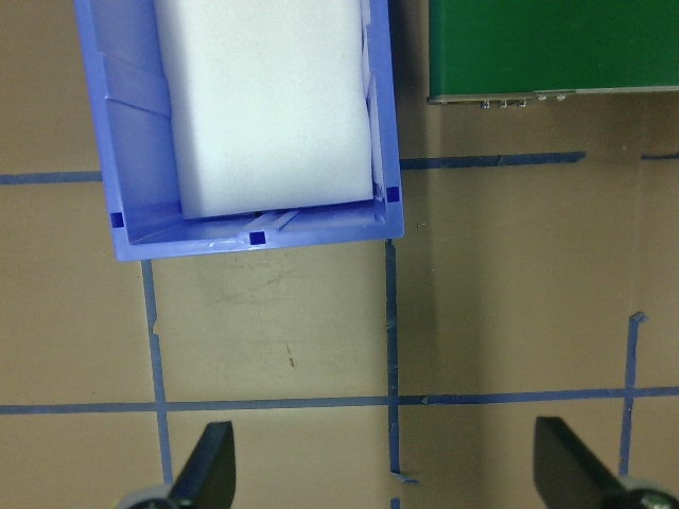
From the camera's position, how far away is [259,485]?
528mm

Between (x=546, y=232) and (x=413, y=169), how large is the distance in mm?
142

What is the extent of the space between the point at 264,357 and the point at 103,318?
16.8cm

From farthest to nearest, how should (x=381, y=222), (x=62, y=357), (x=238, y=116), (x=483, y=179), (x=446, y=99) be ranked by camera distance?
1. (x=62, y=357)
2. (x=483, y=179)
3. (x=238, y=116)
4. (x=446, y=99)
5. (x=381, y=222)

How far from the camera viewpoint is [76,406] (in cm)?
51.7

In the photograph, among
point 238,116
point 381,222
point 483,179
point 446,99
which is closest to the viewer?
point 381,222

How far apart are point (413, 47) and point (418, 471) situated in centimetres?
42.4

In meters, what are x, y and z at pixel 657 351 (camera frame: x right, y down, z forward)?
(0.313, 0.096, 0.488)

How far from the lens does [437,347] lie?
0.494m

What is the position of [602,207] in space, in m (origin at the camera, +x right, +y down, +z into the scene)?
(0.244, -0.045, 0.464)

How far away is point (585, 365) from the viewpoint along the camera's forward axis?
49.3cm

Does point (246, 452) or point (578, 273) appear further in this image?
point (246, 452)

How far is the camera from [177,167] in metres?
0.430

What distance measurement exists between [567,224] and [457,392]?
0.199 m

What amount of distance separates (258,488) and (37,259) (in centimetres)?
32.9

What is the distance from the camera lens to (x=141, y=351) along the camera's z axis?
50.4 cm

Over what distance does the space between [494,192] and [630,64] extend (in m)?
0.147

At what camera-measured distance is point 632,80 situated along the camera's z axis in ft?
1.240

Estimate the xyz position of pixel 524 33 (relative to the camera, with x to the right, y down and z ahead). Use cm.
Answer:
(13.8, -17.0, 37.6)

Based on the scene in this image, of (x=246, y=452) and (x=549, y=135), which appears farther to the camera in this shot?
(x=246, y=452)

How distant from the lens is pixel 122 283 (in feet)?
1.611

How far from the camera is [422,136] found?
0.457 m

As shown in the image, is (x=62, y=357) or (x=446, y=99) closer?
(x=446, y=99)
